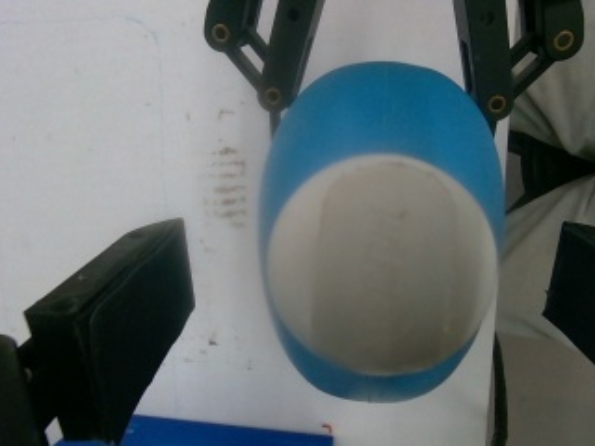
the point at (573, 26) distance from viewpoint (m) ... 0.089
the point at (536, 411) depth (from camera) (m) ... 0.983
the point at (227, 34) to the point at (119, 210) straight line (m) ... 0.326
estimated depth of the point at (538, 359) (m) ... 0.958
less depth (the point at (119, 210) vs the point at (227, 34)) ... point at (227, 34)
